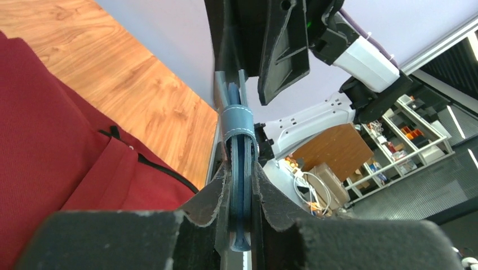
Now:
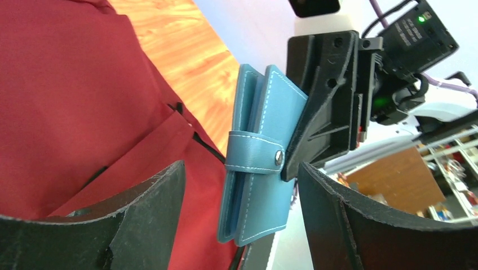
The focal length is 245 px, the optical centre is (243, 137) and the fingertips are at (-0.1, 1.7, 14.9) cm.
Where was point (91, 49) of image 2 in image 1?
out of view
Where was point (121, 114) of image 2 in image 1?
[45, 160]
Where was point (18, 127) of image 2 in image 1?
out of view
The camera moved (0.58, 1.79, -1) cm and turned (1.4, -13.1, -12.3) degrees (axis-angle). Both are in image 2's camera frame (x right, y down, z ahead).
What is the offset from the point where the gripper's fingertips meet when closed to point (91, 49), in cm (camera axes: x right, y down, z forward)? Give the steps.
Same point in image 1: out of view, so can't triangulate
Depth ≈ 25.4 cm
Right of the camera ≈ -16.1 cm
Down from the camera ≈ -9.3 cm
From the fingertips = (right, down, depth) - fingertips = (-16.1, -9.3, 25.4) - (-0.1, 1.7, 14.9) = (-16.0, -11.0, 10.5) cm
If I closed now, would that point be between the fingertips? no
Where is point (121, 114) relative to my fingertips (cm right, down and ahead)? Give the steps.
Same point in image 1: (45, 160)
Lens distortion: small
Without the rotation = (45, 160) rotated by (-1.4, 13.1, 12.3) degrees = (123, 131)
Parallax in y = 131 - 114 = 17 px
Pixels from centre = 131 - 137 = -6 px
Depth = (focal length × move down - pixels from centre × move ahead) / parallax = (245 × 1.79 - (-6) × (-1)) / 17 = (438.55 - 6) / 17 = 432.55 / 17 = 25.4 cm
Right of the camera = (x - centre x) × depth / focal length = (121 - 243) × 25.4 / 245 = -12.6 cm
Down from the camera = (y - centre y) × depth / focal length = (114 - 137) × 25.4 / 245 = -2.4 cm
From the fingertips = (right, down, depth) - fingertips = (-12.6, -2.4, 25.4) - (-0.1, 1.7, 14.9) = (-12.5, -4.1, 10.5) cm
If I closed now, would that point be between the fingertips? no
